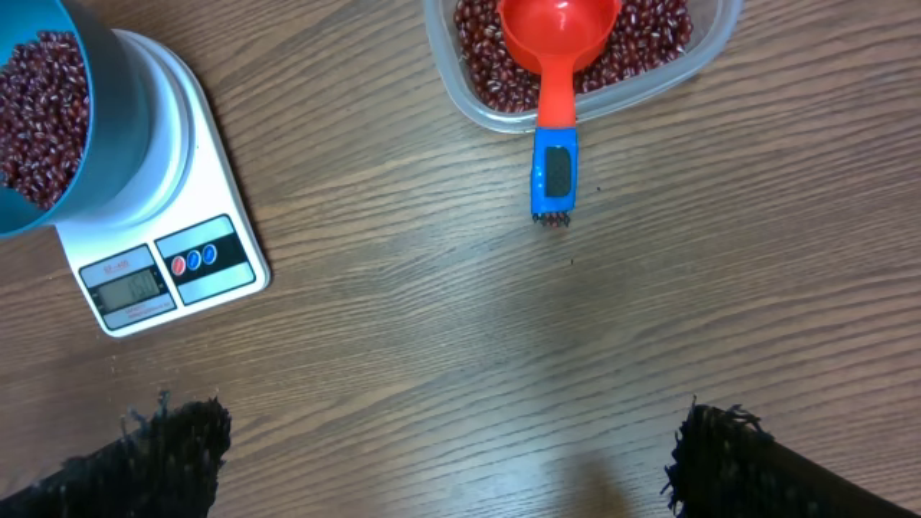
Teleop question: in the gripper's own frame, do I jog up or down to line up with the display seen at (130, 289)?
down
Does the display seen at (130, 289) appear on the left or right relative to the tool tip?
left
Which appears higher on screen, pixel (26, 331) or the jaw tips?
pixel (26, 331)
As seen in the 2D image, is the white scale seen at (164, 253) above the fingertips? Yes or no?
yes
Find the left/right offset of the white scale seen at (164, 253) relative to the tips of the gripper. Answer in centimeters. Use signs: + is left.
22.5
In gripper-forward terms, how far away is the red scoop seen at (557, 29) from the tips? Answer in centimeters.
22.9
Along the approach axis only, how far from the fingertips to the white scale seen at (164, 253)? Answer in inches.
9.9
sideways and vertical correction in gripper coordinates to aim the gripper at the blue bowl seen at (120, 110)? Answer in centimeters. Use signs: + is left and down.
[20.6, -3.6]
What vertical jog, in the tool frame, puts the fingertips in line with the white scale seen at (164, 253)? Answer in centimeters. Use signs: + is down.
7.4
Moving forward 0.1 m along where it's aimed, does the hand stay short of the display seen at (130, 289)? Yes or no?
yes
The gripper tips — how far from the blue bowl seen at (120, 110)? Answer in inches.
11.9
